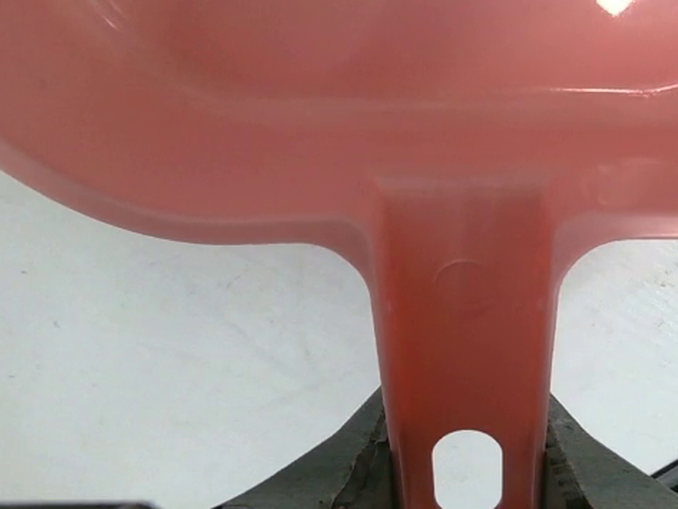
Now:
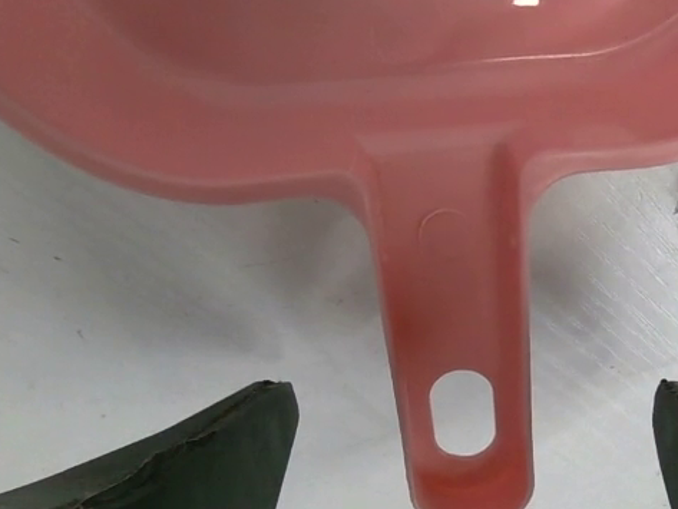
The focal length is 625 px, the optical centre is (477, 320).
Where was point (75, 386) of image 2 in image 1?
[62, 363]
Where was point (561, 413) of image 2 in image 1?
hidden
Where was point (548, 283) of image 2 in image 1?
hidden
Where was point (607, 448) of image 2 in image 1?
hidden
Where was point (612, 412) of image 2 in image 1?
hidden
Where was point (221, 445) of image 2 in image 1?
on the gripper
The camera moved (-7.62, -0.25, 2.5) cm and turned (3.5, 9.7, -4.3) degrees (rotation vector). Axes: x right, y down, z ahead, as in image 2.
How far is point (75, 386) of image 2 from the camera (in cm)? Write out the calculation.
In image 1: (62, 363)
Lens distortion: small
With the camera's turn undone = (62, 363) rotated by (-3.5, -9.7, 4.3) degrees = (-118, 370)
Parallax in x = -118 - 75 = -193 px
Pixels from centre = -118 - 477 = -595 px
Depth = (focal length * move right - pixels from centre * move ahead) / parallax = (625 * (-7.62) - (-595) * 2.5) / (-193) = (-4762.5 - (-1487.5)) / (-193) = -3275 / (-193) = 17.0 cm
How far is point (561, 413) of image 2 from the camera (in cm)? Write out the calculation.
In image 1: hidden, so can't triangulate
Estimated depth ≈ 19.0 cm
